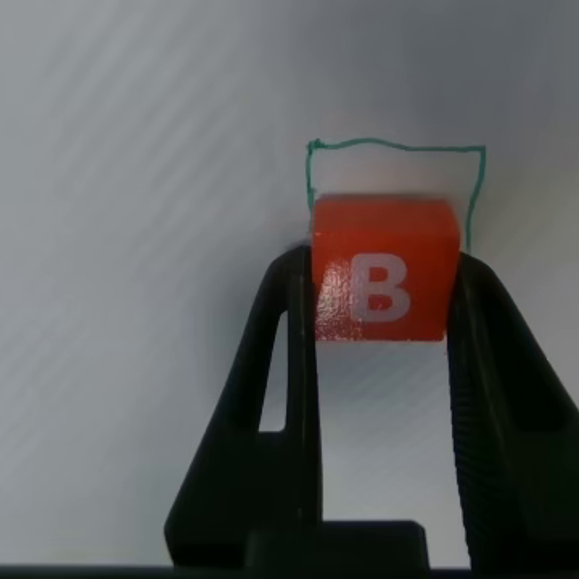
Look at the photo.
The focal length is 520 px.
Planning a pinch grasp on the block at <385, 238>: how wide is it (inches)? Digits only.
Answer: 1.2
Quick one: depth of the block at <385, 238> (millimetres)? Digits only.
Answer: 106
